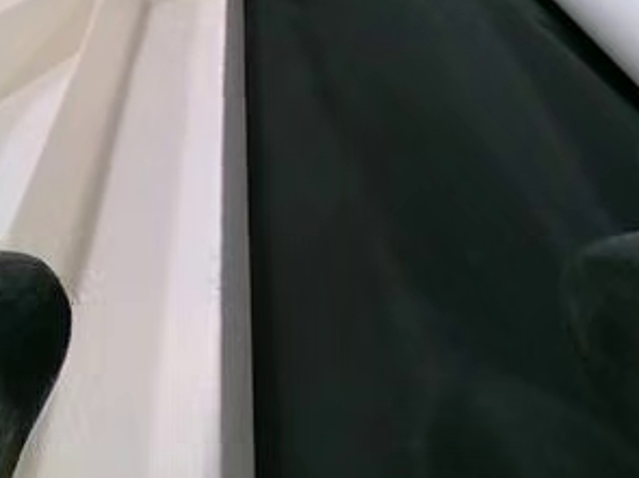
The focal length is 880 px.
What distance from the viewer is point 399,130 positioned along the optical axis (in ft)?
1.028

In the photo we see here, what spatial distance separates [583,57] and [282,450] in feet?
0.701

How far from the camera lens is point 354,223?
0.874ft

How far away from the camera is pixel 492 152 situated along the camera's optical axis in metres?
0.287

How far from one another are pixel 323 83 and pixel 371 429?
19.4 centimetres

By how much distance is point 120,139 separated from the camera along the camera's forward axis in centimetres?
32.0

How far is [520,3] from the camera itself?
1.262 ft

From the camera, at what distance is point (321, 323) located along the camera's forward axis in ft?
0.750

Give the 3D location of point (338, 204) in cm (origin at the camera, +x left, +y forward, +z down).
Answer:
(-0.6, 27.7, -1.1)

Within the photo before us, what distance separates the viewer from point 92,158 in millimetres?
292

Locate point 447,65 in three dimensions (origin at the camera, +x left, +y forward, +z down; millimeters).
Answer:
(-50, 345, -68)

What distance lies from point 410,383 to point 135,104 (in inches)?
7.50

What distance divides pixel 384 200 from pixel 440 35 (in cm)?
12.1

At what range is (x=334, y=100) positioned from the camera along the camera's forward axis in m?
0.343

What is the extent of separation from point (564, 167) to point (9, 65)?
0.740 ft

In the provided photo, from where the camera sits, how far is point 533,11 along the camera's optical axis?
14.89 inches

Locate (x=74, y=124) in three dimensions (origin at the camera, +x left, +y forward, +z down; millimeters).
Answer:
(84, 292, -39)

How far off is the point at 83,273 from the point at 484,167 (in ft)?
0.422
